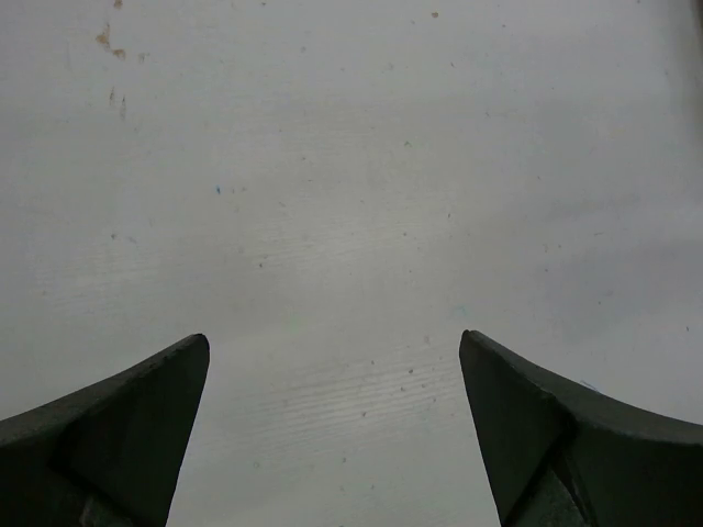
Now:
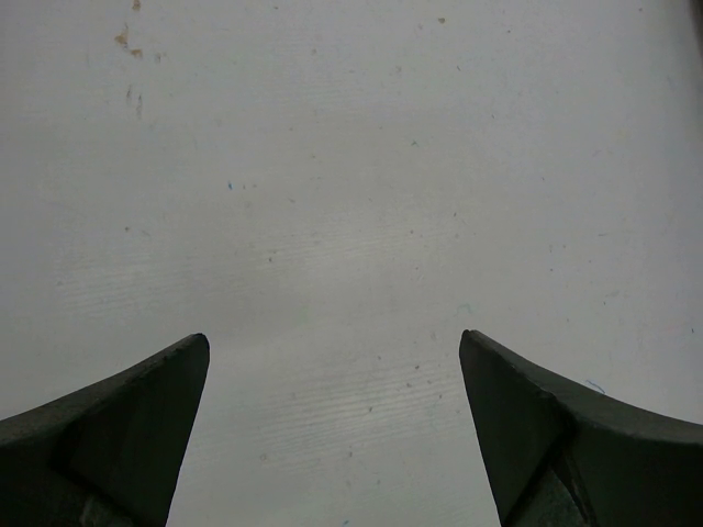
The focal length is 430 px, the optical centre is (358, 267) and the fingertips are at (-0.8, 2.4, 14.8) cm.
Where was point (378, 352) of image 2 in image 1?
[371, 357]
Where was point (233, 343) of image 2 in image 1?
[225, 350]
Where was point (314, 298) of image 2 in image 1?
[306, 303]
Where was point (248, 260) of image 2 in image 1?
[238, 266]
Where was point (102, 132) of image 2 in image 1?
[85, 136]
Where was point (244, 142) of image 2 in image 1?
[232, 144]
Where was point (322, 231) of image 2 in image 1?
[313, 235]
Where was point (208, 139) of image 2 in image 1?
[194, 142]
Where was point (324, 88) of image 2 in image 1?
[314, 87]
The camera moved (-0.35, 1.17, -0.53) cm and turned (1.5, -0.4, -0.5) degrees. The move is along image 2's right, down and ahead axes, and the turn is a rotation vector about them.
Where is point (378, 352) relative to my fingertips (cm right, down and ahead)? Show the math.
Same point in image 1: (371, 357)
Lens distortion: small
Corrected for the turn = (371, 357) rotated by (-1.5, 0.4, 0.5) degrees = (373, 369)
Disparity in y = 369 - 352 = 17 px
Pixels from centre = 369 - 267 = 102 px
Depth = (focal length * move down - pixels from centre * move ahead) / disparity = (430 * 1.17 - 102 * (-0.53)) / 17 = (503.1 - (-54.06)) / 17 = 557.16 / 17 = 32.8 cm
Right of the camera = (x - centre x) * depth / focal length = (378 - 358) * 32.8 / 430 = 1.5 cm
Down from the camera = (y - centre y) * depth / focal length = (352 - 267) * 32.8 / 430 = 6.5 cm
From the fingertips = (right, down, depth) - fingertips = (1.5, 6.5, 32.8) - (-0.8, 2.4, 14.8) = (2.3, 4.1, 18.0) cm
If I closed now, would that point be between the fingertips? no
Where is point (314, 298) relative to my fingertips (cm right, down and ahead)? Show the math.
Same point in image 1: (306, 303)
Lens distortion: small
Corrected for the turn = (306, 303) rotated by (-1.5, 0.4, 0.5) degrees = (309, 314)
Disparity in y = 314 - 298 = 16 px
Pixels from centre = 314 - 267 = 47 px
Depth = (focal length * move down - pixels from centre * move ahead) / disparity = (430 * 1.17 - 47 * (-0.53)) / 16 = (503.1 - (-24.91)) / 16 = 528.01 / 16 = 33.0 cm
Right of the camera = (x - centre x) * depth / focal length = (314 - 358) * 33.0 / 430 = -3.4 cm
Down from the camera = (y - centre y) * depth / focal length = (298 - 267) * 33.0 / 430 = 2.4 cm
From the fingertips = (right, down, depth) - fingertips = (-3.4, 2.4, 33.0) - (-0.8, 2.4, 14.8) = (-2.6, 0.0, 18.2) cm
If I closed now, would that point be between the fingertips? no
